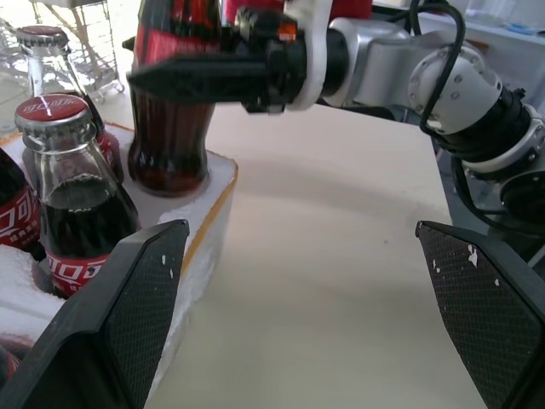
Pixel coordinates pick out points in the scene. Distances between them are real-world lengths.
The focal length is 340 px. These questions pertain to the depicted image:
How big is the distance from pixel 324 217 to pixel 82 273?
26.4cm

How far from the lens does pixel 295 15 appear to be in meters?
0.208

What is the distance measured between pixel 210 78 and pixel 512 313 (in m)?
0.172

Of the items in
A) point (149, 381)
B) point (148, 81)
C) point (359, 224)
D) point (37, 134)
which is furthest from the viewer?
point (359, 224)

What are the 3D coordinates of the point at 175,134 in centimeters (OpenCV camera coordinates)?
(-5.9, -4.4, 20.7)

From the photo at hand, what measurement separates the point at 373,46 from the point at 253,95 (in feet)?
0.287

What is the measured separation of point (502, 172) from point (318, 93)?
171mm

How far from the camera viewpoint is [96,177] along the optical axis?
0.523ft

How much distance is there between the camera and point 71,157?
0.146 m

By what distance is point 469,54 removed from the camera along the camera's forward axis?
0.226 meters

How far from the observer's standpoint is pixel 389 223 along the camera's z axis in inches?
15.39

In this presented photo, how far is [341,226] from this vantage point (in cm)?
37.4

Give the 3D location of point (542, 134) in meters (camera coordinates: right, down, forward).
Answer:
(0.206, -0.055, 0.252)

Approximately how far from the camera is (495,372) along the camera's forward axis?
0.067 meters

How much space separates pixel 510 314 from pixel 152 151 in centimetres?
20.4

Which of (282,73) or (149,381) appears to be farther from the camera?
(282,73)

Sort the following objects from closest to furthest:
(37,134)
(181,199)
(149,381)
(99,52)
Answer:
(149,381) → (37,134) → (181,199) → (99,52)

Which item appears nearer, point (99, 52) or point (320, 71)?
point (320, 71)

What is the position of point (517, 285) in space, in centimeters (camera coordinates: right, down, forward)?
(4.6, 1.5, 6.2)

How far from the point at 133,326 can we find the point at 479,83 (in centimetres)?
26.3

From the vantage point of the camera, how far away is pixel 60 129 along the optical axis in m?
0.137

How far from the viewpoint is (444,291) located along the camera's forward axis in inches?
3.45

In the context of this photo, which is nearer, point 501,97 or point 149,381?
point 149,381
